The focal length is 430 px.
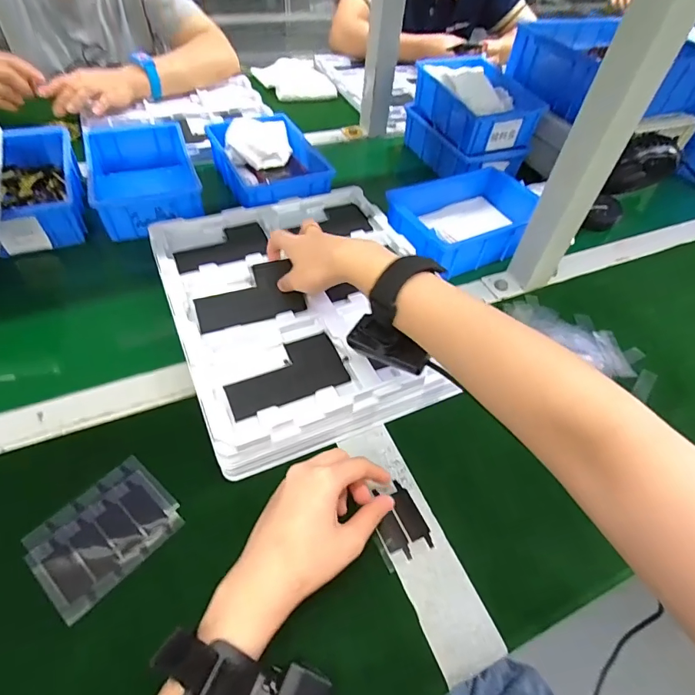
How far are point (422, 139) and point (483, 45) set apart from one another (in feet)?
1.332

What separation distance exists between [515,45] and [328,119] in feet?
1.223

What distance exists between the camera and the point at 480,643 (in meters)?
0.309

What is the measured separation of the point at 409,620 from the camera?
316 mm

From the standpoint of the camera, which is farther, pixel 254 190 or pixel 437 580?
pixel 254 190

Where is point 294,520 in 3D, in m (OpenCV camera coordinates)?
(-0.035, 0.112, 0.282)

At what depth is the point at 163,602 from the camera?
1.057 ft

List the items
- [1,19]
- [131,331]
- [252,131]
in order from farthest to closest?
[1,19] > [252,131] > [131,331]

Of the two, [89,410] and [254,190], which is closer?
[89,410]

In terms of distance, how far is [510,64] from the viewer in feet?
2.421

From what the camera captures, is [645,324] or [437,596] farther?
[645,324]

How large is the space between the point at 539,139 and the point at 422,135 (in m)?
0.188

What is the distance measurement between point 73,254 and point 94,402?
0.851ft

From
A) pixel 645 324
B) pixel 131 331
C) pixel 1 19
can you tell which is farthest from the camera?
pixel 1 19

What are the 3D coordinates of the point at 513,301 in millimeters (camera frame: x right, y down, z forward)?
(207, -57, 542)

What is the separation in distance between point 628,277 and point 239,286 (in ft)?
1.620

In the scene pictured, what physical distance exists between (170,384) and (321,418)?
0.161 meters

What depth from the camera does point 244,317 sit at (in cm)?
42.9

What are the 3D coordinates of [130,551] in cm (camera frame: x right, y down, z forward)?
(-16.4, 15.5, 32.8)

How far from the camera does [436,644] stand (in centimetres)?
30.6

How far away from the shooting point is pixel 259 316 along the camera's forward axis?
431 mm

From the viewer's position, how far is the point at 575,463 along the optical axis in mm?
232

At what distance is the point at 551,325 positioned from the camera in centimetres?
51.8
